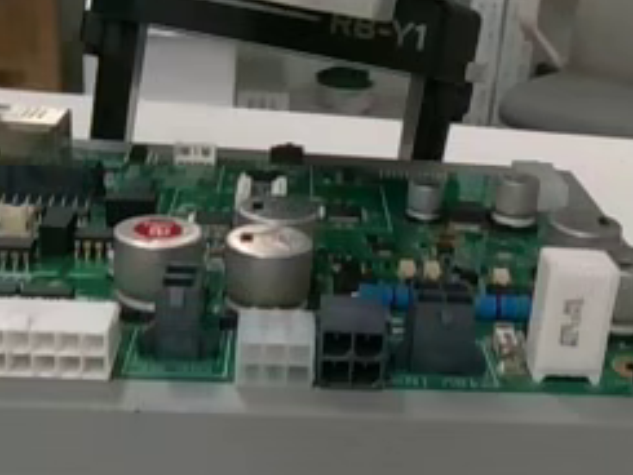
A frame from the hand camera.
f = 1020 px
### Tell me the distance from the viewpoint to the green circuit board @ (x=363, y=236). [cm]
25.7 centimeters

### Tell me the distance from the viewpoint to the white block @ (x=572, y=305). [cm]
19.3 centimeters

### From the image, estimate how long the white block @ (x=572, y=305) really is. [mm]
24 millimeters

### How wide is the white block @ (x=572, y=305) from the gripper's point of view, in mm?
15 millimeters

